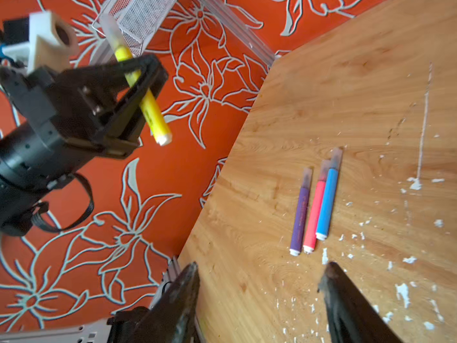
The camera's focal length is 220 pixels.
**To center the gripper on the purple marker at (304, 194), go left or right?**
right

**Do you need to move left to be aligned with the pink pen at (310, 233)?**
nope

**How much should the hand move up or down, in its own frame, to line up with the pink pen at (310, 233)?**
6.0 in down

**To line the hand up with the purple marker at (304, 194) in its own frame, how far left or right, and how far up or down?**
2.9 in right, 5.4 in down

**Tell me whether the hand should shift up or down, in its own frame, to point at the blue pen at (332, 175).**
down

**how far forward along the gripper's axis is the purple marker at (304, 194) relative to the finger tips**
9.0 in

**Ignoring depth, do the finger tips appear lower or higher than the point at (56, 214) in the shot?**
lower

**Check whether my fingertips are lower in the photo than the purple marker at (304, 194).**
yep

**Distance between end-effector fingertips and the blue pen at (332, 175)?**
10.3 in

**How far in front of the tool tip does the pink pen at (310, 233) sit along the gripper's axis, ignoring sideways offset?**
6.5 in

